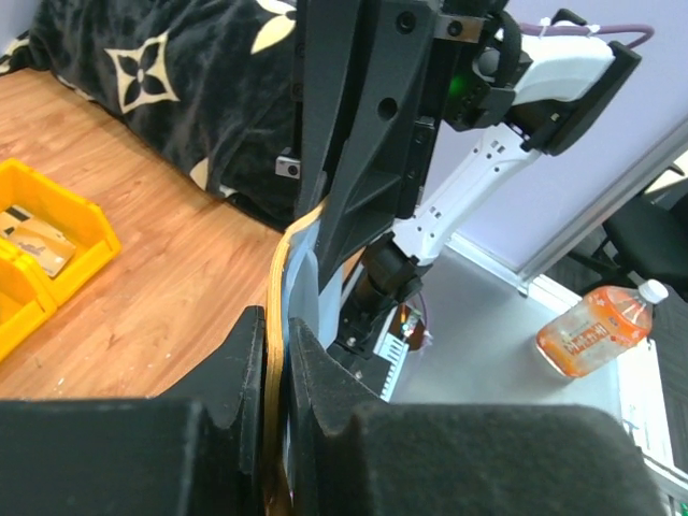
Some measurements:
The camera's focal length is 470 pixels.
Input: How long does the orange bottle measure from end to end? (Unit: centimeters)
Output: 19.8
Input: More than 5 cm wide: is that true of the orange bottle? Return a boolean.
Output: true
Input: Estimate how far from the lens the orange bottle is. (Unit: centimeters)
Output: 69.6
